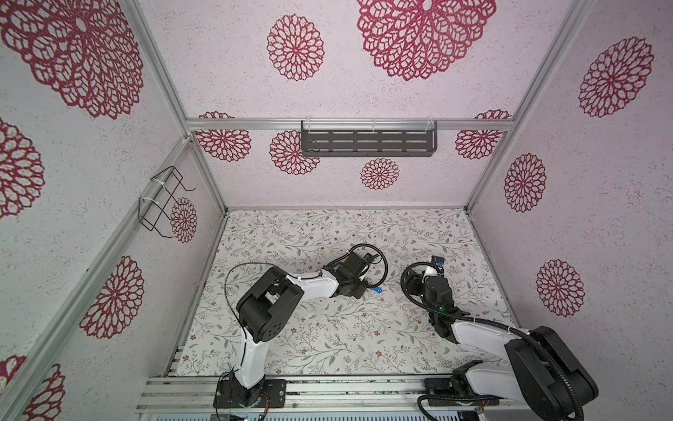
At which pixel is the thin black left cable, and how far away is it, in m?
(237, 269), 1.029 m
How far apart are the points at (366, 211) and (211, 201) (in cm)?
71.7
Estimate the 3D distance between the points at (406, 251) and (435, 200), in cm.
35.3
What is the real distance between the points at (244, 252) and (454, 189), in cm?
98.4
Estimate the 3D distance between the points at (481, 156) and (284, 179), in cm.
84.0
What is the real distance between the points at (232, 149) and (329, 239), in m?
0.54
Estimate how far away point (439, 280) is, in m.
0.70
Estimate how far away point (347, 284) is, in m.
0.74
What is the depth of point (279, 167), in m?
1.11
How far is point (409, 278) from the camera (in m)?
0.83
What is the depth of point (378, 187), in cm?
120.7
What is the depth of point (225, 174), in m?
1.13
